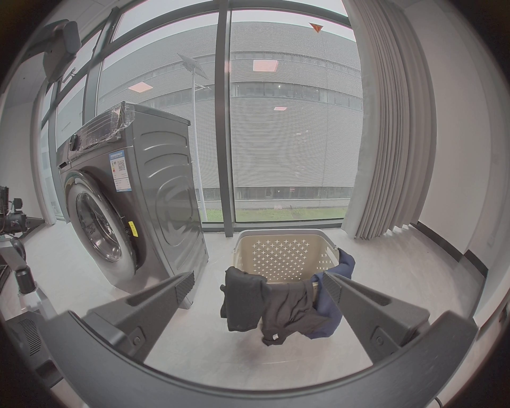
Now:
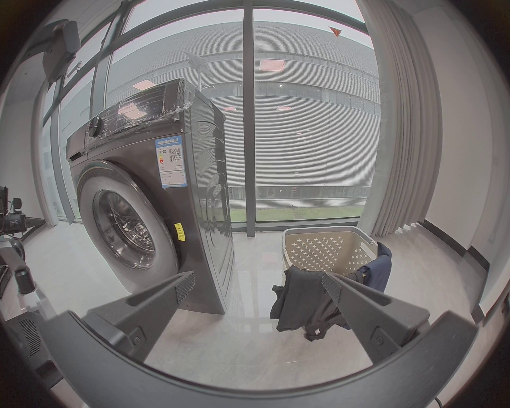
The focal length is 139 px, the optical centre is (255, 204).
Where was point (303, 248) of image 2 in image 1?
[264, 250]
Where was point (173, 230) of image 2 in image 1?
[128, 227]
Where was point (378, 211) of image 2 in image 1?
[361, 212]
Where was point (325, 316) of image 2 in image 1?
[283, 322]
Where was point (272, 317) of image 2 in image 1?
[222, 316]
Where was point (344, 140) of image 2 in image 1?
[325, 138]
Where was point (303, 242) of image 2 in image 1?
[264, 243]
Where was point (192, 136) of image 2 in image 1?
[135, 148]
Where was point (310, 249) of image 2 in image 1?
[272, 251]
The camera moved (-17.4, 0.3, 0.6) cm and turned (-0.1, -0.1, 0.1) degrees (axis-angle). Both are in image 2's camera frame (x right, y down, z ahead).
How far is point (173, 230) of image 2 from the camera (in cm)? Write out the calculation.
In image 1: (128, 227)
Lens distortion: too large to triangulate
Depth ≈ 32.3 cm
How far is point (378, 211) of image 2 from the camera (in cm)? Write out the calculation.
In image 1: (361, 212)
Lens distortion: too large to triangulate
Depth ≈ 87.7 cm
